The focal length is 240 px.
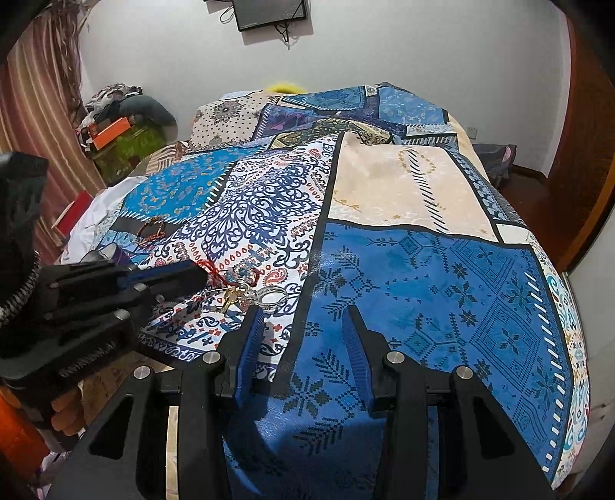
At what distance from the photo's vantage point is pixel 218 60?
106.6cm

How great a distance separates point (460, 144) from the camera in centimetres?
41.7

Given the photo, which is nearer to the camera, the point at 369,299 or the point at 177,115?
the point at 369,299

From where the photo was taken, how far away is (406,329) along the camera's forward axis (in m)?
0.119

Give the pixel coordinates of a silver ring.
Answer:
[271, 295]

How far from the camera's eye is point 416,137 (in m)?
0.446

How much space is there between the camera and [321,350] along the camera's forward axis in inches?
4.28

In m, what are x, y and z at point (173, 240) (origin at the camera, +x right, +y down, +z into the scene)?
(-0.115, -0.013, 0.194)

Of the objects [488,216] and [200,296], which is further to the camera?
[488,216]

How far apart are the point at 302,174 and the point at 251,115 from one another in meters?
0.495

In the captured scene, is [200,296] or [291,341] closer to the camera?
[291,341]

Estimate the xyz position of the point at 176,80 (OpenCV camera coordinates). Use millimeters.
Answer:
(-867, -1220, 1165)

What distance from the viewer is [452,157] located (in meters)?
0.270

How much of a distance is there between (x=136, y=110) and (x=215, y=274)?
1.727 metres

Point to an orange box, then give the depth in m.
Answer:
(112, 133), 1.024 m

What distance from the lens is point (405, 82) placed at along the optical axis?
103.6cm

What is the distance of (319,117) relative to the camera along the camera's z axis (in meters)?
0.595

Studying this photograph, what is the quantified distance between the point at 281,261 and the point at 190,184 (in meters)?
0.261

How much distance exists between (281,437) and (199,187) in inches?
13.04
